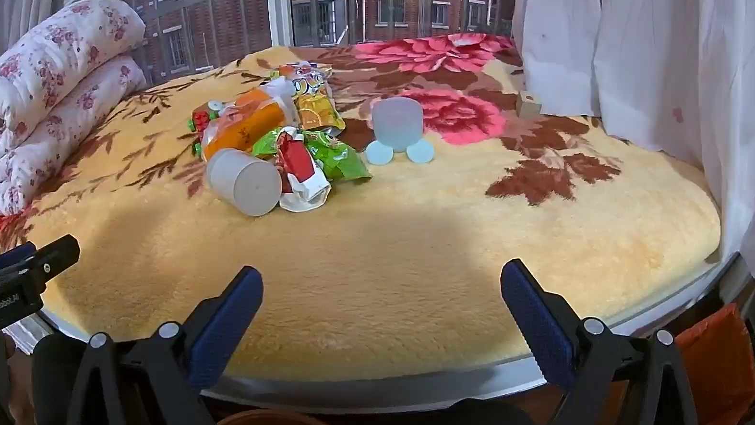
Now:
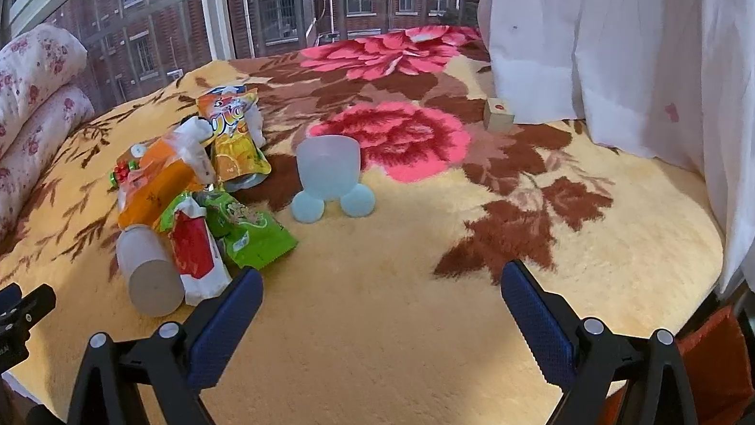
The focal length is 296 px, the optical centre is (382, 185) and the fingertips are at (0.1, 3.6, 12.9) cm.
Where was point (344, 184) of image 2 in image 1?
[411, 136]
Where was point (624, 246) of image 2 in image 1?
[630, 198]
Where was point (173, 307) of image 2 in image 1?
[268, 208]
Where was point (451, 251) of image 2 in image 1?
[497, 183]
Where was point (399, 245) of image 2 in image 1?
[456, 178]
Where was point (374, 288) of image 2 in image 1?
[441, 200]
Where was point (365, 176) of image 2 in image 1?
[425, 137]
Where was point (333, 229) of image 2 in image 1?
[401, 169]
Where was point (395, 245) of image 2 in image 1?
[453, 178]
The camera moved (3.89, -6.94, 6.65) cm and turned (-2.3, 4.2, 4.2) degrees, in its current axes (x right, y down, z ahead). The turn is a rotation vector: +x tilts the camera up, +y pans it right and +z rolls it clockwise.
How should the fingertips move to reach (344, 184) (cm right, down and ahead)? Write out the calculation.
Same point in image 1: (411, 136)
Lens distortion: small
Without the rotation = (411, 136) rotated by (2.3, -4.2, -4.2) degrees = (385, 123)
Parallax in y = 123 - 184 = -61 px
Pixels from centre = 123 - 185 = -62 px
Depth = (focal length * move down - pixels from centre * move ahead) / parallax = (296 * (-6.94) - (-62) * 6.65) / (-61) = (-2054.24 - (-412.3)) / (-61) = -1641.94 / (-61) = 26.9 cm
Right of the camera = (x - centre x) * depth / focal length = (344 - 382) * 26.9 / 296 = -3.5 cm
Down from the camera = (y - centre y) * depth / focal length = (184 - 185) * 26.9 / 296 = -0.1 cm
Offset = (right, down, depth) - fingertips = (-3.5, -0.1, 26.9) - (0.1, 3.6, 12.9) = (-3.6, -3.7, 14.0) cm
Is that point where the fingertips would close? no
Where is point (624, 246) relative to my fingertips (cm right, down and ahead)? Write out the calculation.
Same point in image 1: (630, 198)
Lens distortion: too large to triangulate
Depth ~ 19.5 cm
Right of the camera ~ 21.7 cm
Down from the camera ~ 5.4 cm
Offset = (right, down, depth) - fingertips = (21.7, 5.4, 19.5) - (0.1, 3.6, 12.9) = (21.6, 1.8, 6.6) cm
Is that point where the fingertips would close? no
